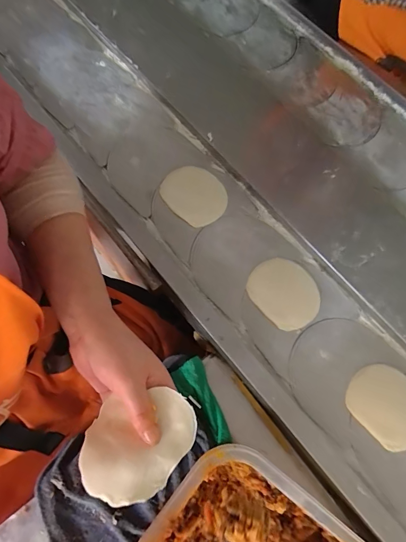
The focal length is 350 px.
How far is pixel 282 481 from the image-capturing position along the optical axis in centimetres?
31.8

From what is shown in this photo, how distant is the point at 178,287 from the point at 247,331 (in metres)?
0.110

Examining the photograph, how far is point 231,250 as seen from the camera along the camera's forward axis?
1.595 feet

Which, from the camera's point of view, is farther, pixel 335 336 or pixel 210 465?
pixel 335 336

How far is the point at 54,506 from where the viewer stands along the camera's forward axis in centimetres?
40.7

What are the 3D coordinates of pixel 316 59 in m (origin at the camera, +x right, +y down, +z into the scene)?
(0.202, -0.373, 0.613)

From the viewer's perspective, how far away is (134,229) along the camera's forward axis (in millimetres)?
490

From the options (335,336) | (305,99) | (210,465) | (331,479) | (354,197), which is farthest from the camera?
(305,99)

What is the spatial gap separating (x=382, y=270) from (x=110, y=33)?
22.63 inches

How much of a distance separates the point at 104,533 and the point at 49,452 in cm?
12.9

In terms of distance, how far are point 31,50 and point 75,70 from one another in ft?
0.273

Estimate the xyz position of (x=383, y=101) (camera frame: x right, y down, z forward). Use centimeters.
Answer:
(30.5, -28.5, 58.5)

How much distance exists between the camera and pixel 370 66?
59.8 cm

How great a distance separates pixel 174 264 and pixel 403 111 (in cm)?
45.6

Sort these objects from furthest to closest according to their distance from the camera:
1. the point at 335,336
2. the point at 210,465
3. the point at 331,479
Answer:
the point at 335,336
the point at 331,479
the point at 210,465

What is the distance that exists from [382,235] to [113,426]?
16.78 inches

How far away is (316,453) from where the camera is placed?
15.96 inches

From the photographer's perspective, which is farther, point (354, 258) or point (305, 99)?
point (305, 99)

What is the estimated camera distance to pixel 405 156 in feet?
1.847

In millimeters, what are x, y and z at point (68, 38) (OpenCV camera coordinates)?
(-234, -403, 601)

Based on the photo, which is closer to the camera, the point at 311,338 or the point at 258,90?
the point at 311,338

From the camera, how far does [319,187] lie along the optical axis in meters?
0.512

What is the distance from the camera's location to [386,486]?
40.7cm
